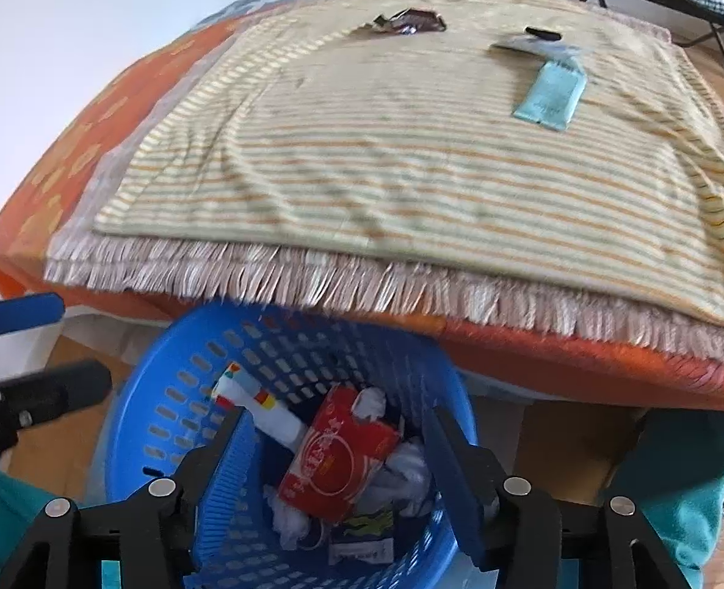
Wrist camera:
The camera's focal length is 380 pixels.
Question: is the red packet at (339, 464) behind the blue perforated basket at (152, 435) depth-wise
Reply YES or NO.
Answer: YES.

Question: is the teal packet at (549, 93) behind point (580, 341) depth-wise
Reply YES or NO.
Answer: YES.

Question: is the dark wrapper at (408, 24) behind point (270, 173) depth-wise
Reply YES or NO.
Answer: YES.

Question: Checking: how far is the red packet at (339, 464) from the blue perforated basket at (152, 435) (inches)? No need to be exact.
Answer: Roughly 7 in.

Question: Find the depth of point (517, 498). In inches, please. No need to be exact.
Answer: Roughly 3 in.

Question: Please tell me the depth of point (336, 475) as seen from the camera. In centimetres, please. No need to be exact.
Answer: Roughly 35 cm.

